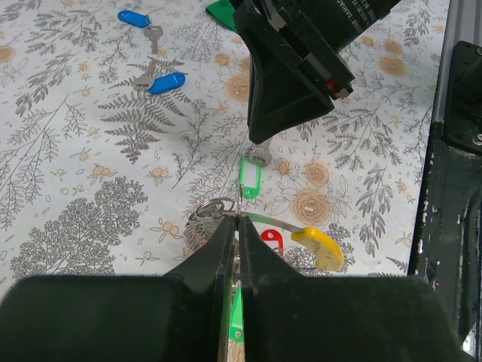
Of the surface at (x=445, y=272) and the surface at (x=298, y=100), the surface at (x=298, y=100) is higher.
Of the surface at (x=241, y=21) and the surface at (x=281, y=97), the surface at (x=281, y=97) is lower.
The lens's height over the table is 27.5 cm.
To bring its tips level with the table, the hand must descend 13.3 cm.
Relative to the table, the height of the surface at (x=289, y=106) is 9.5 cm.
